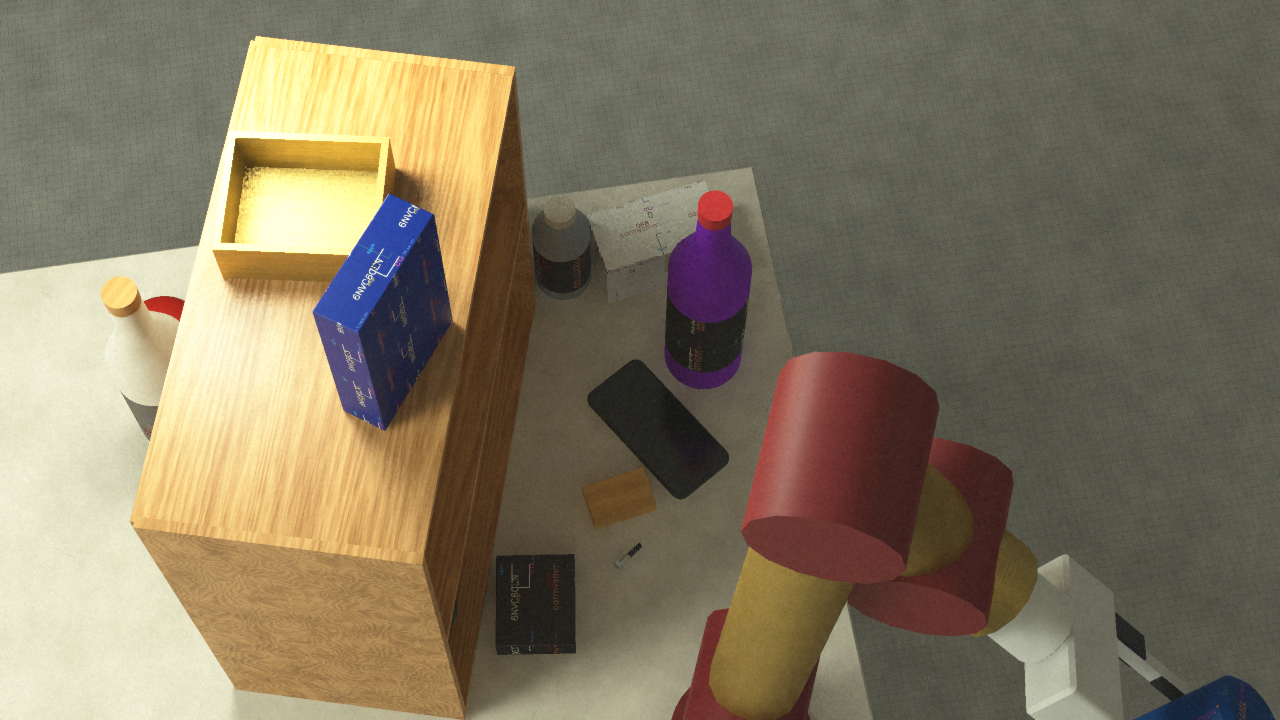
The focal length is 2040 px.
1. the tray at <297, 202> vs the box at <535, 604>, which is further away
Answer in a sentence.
The box is the more distant one.
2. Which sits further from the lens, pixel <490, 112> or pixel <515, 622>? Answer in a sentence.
Pixel <515, 622> is farther.
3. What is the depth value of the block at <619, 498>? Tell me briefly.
Estimated at 1.93 metres.
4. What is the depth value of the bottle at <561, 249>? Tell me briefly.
1.95 metres, roughly.
